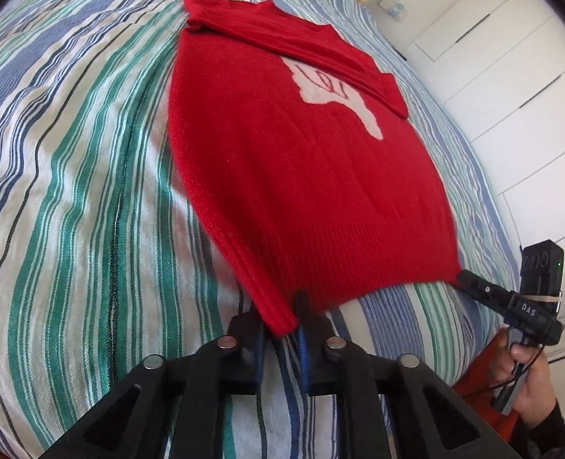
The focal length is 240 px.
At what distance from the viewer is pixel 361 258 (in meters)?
0.148

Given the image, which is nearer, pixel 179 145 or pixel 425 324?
pixel 179 145

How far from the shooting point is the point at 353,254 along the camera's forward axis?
0.477 ft

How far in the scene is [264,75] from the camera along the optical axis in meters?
0.186

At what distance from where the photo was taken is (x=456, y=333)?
0.179 meters

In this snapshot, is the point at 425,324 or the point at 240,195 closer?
the point at 240,195

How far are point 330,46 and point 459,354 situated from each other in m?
0.482

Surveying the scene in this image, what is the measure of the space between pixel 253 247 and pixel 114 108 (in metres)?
0.119

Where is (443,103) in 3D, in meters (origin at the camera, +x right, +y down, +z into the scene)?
(1.127, -0.889, 1.240)

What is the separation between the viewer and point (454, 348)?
167 mm

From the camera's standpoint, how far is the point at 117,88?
11.1 cm

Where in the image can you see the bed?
(67, 210)

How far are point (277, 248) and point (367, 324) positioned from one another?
2.82 inches

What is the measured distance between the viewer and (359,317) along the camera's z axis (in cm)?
13.0

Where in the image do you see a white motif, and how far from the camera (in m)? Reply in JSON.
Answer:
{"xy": [336, 93], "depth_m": 0.242}

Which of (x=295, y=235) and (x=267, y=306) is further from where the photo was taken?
(x=295, y=235)

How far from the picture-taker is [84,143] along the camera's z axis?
9.0 cm

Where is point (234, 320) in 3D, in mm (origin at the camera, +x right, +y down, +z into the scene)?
(-19, 36, 90)

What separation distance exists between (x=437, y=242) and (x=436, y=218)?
0.033 m

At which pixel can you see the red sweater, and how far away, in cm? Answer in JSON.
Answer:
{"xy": [301, 171], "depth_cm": 15.3}
